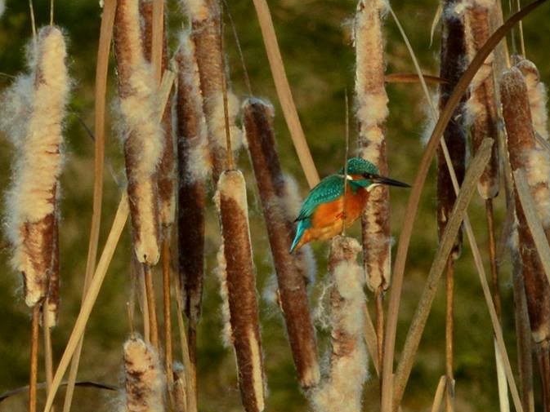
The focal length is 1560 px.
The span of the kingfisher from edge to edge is 0.05 m.
